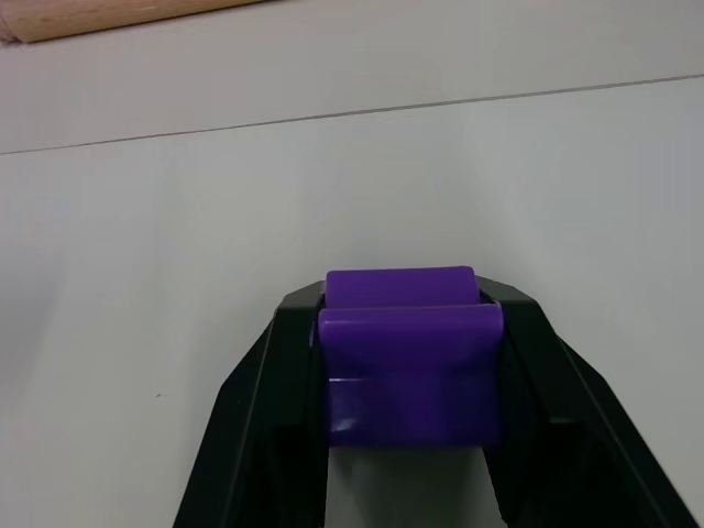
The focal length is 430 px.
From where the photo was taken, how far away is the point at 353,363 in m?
0.07

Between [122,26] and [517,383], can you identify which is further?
[122,26]

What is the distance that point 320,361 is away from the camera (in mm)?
68

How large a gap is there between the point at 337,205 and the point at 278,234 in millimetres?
19

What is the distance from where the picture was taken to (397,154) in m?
0.14

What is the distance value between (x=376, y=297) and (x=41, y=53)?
0.21m

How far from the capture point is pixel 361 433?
0.07m

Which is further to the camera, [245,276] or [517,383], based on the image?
[245,276]

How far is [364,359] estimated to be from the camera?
0.07 metres

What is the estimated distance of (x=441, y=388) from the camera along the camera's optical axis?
0.07m

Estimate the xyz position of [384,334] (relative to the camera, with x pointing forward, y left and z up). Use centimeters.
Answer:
(6.9, -0.5, -1.2)

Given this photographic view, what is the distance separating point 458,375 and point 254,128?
113mm

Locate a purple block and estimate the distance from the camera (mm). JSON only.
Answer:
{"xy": [409, 331], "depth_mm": 68}

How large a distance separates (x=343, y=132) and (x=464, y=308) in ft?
0.31

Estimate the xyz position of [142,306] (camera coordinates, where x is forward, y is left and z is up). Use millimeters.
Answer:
(111, 55, -12)

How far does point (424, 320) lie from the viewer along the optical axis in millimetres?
68

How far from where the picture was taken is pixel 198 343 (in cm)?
10.5

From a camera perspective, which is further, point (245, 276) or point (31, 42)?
point (31, 42)
